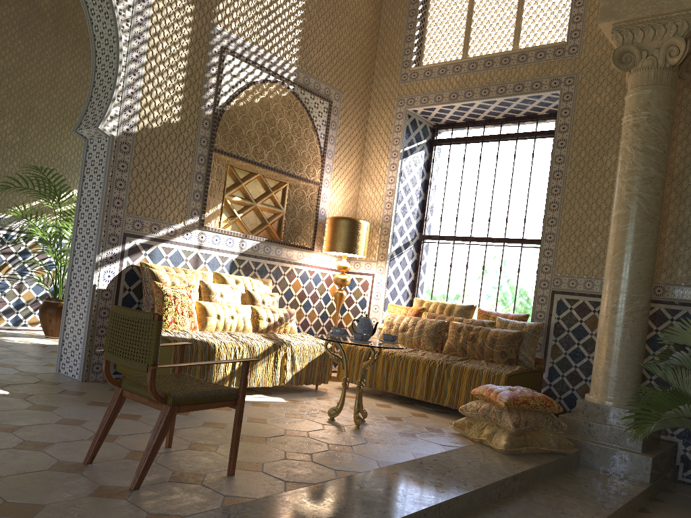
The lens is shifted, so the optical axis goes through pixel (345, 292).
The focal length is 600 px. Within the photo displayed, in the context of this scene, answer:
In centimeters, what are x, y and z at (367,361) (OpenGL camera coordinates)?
(25, -78, -673)

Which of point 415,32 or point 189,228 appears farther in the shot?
point 415,32

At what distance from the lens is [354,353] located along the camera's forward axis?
9449 mm

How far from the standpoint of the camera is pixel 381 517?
13.6 ft

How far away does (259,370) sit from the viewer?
797 cm

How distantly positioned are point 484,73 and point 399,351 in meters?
4.83

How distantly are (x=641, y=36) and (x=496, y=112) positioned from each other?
3.16 m

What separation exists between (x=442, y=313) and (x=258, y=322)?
301cm

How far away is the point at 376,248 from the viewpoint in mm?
11011

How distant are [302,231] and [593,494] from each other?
248 inches

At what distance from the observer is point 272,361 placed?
8153mm

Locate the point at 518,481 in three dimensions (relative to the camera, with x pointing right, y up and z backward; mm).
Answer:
(1676, -1830, -5787)

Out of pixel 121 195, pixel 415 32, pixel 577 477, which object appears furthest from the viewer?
pixel 415 32

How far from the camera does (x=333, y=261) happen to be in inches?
432

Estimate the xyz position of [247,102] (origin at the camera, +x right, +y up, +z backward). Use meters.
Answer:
(-1.48, 2.90, -9.10)

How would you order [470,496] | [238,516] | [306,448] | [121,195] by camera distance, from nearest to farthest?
[238,516] < [470,496] < [306,448] < [121,195]

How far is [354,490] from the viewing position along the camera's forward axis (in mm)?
4649

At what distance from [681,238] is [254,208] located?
6260mm

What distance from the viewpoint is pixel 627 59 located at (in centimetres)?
759

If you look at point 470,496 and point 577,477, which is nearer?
point 470,496

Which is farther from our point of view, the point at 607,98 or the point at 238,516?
the point at 607,98

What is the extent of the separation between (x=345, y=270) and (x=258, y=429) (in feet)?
15.3

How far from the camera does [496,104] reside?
1002 centimetres
